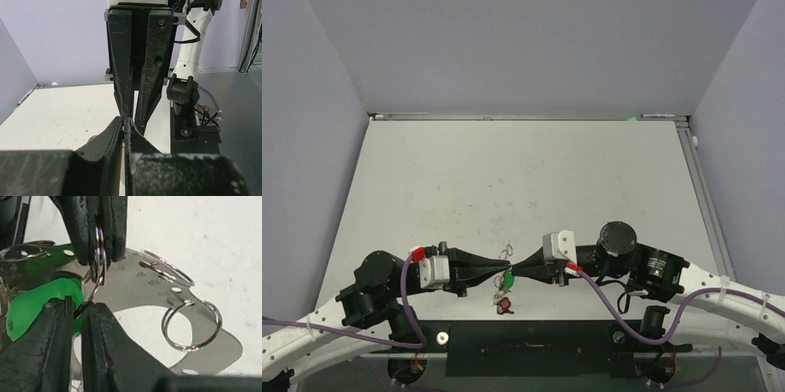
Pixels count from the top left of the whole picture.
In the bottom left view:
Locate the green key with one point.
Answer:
(39, 302)

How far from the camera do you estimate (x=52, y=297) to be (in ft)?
0.47

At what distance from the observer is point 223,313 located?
54.5cm

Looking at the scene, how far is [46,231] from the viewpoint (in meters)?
0.53

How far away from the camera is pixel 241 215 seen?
645 mm

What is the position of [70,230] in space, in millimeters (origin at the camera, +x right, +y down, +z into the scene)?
(-19, -20, 134)

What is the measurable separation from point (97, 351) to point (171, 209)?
0.53 metres

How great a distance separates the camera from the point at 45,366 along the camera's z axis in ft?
0.29

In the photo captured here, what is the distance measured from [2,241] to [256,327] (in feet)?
1.06

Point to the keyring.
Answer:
[184, 319]

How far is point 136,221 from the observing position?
1.902 ft

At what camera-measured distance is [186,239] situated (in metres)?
0.59

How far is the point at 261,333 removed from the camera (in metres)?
0.55

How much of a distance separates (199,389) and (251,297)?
0.56 metres

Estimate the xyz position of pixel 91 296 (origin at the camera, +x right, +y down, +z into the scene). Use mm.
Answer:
(-13, 1, 141)
